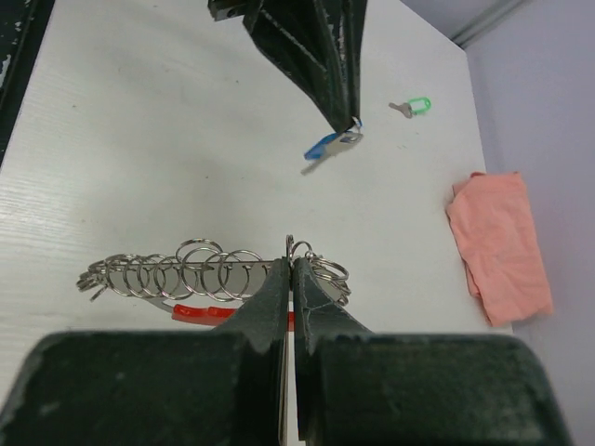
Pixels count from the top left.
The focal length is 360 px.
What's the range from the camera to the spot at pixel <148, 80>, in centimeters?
34.2 centimeters
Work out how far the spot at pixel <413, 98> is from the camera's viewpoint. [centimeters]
60.6 centimeters
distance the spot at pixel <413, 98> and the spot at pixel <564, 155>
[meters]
0.271 meters
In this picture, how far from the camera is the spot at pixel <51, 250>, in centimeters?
26.3 centimeters
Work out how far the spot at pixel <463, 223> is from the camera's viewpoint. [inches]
22.1 inches
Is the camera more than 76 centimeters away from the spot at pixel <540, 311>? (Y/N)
N
